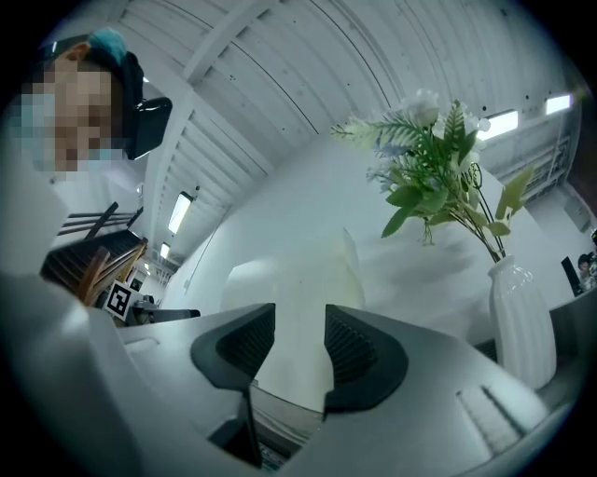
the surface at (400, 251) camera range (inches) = 8.4
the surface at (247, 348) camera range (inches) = 2.5
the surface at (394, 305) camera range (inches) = 6.9
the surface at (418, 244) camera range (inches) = 7.7
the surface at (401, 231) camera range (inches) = 9.0
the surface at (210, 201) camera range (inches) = 77.3
